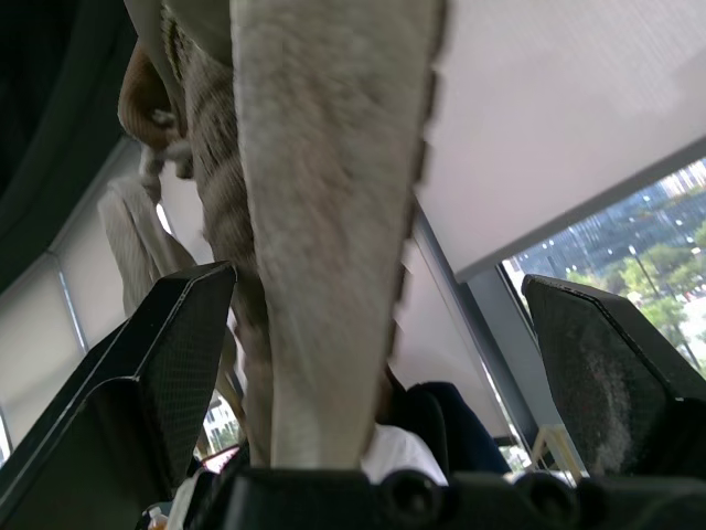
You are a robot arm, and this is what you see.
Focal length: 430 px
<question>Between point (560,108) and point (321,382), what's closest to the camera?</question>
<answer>point (321,382)</answer>
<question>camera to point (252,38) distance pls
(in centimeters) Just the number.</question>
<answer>8.0</answer>
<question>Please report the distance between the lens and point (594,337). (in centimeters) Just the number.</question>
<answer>8.0</answer>
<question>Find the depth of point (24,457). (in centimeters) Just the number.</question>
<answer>5.5</answer>
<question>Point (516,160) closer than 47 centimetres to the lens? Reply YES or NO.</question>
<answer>NO.</answer>
